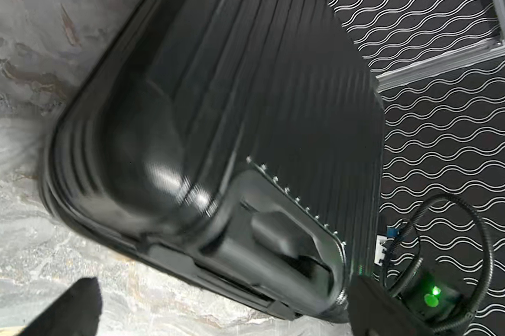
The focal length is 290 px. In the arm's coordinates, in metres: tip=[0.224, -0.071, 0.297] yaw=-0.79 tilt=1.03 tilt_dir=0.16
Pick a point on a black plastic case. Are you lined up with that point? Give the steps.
Black plastic case: at (213, 150)
Where the gripper would land if lowered straight down: (28, 254)
Error right in the picture ≈ 0.048 m
Error up in the picture ≈ 0.067 m
Picture right, in the arm's axes = (cos(yaw), sin(yaw)) = (cos(-0.79), sin(-0.79)) = (0.704, -0.710)
Picture up, in the arm's axes = (-sin(yaw), cos(yaw)) = (0.710, 0.704)
Move = error right × picture right + error up × picture up = 0.048 × (0.704, -0.710) + 0.067 × (0.710, 0.704) = (0.081, 0.013) m
Target = tip + move = (0.224, -0.071) + (0.081, 0.013) = (0.305, -0.058) m
Length of the move = √(0.081² + 0.013²) = 0.082 m
Lined up (within 0.02 m)? 0.082 ≥ 0.02, so no
